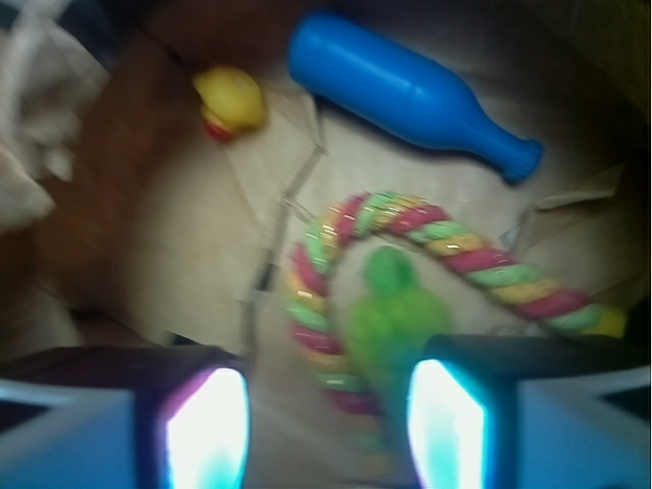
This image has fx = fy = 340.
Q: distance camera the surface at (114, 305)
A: 7 inches
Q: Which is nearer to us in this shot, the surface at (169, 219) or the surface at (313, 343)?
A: the surface at (313, 343)
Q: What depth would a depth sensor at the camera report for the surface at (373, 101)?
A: 5 inches
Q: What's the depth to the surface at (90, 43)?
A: 4 inches
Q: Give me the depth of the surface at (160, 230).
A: 7 inches
